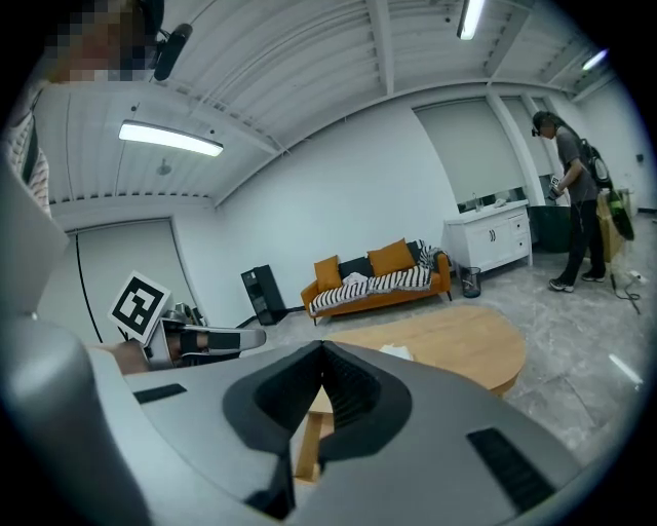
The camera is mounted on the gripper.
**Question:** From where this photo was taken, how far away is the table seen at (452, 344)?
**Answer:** That's 0.47 meters.

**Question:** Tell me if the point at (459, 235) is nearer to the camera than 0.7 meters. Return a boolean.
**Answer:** False

